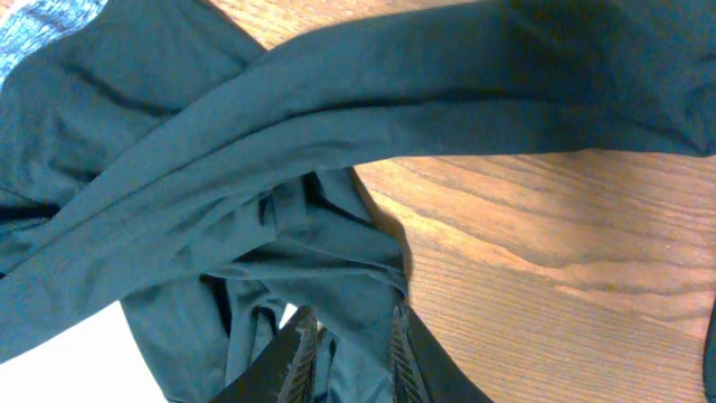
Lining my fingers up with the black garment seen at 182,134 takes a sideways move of 12.0 cm left.
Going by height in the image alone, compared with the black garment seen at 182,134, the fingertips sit lower.
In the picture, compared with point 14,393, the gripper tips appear higher.
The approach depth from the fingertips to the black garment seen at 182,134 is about 17.5 cm.
